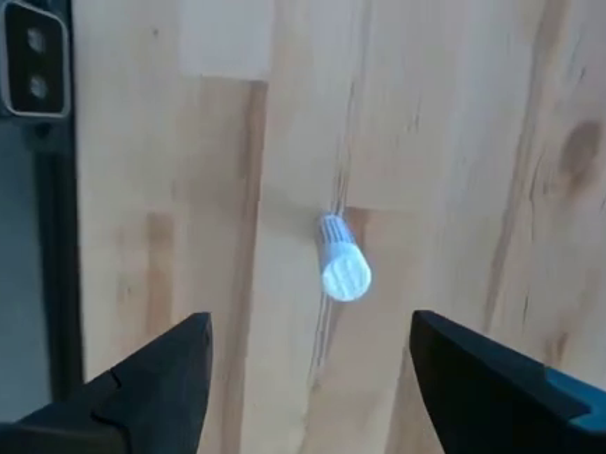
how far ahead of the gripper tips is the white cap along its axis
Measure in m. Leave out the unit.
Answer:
0.057
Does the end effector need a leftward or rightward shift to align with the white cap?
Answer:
right
